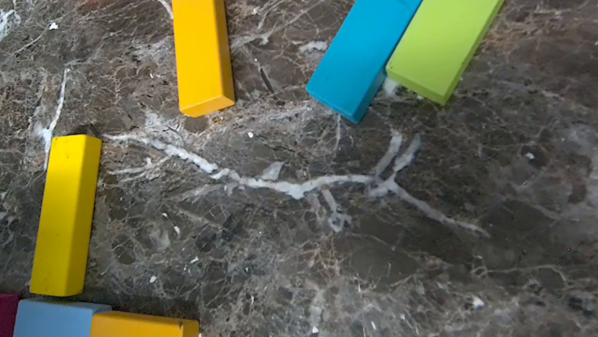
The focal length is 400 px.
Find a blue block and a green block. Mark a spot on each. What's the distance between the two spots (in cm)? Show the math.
Blue block: pixel (345, 81), depth ~ 19.4 cm
Green block: pixel (432, 57), depth ~ 18.1 cm
Offset across the image ~ 3.8 cm
Depth offset = 19.4 - 18.1 = 1.3 cm
Total distance = sqrt(offset across the image**2 + depth offset**2) = sqrt(3.8**2 + 1.3**2) = 4.0 cm
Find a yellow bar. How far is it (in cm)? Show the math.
Pixel: (74, 153)
Edges: (41, 211), (92, 219)
Size in the image = sqrt((92 - 41)**2 + (219 - 211)**2) = 52 px
Actual size ~ 3.3 cm
Depth = focal length * actual size / size in the image = 400 * 3.3 / 52 = 25.4 cm
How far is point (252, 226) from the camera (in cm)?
21.1
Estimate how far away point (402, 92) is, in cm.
19.8
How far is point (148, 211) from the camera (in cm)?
23.9
